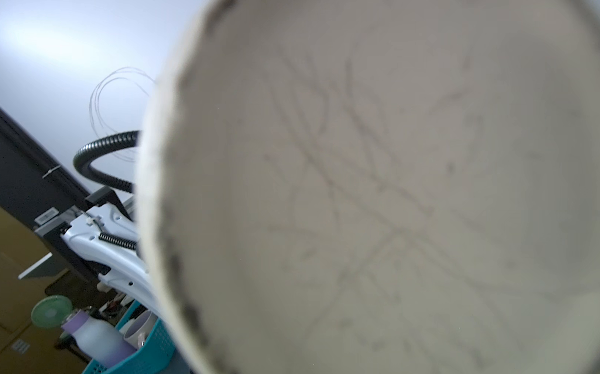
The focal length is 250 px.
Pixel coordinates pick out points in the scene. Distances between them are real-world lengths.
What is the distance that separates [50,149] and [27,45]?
8.23 inches

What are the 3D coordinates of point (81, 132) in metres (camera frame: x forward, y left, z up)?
(0.619, 0.518, 0.121)

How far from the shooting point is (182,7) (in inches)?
21.68

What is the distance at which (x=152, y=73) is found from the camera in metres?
0.587

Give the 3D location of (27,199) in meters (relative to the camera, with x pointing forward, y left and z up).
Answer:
(0.707, 0.737, -0.034)

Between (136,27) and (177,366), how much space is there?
775 millimetres

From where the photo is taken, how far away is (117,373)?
647 mm

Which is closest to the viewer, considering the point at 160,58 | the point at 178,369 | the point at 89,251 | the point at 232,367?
the point at 232,367

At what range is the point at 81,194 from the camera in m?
0.650

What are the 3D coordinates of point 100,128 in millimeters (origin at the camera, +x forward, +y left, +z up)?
(619, 475, 130)

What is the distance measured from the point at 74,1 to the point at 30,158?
347 millimetres

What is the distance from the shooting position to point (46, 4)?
0.537 metres

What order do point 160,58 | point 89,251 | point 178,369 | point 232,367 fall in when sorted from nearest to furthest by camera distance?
point 232,367 < point 89,251 < point 160,58 < point 178,369

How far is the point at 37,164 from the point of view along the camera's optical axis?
614mm

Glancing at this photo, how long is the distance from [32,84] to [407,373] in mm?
845

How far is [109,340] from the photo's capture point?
664 millimetres

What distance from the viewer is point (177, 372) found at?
0.645 metres

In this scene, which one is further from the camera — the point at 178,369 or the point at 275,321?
the point at 178,369

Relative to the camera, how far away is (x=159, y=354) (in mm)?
658

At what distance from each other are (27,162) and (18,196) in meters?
0.169

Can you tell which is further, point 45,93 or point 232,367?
point 45,93

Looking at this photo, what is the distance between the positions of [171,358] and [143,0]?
820 mm

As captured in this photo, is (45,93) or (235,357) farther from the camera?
(45,93)
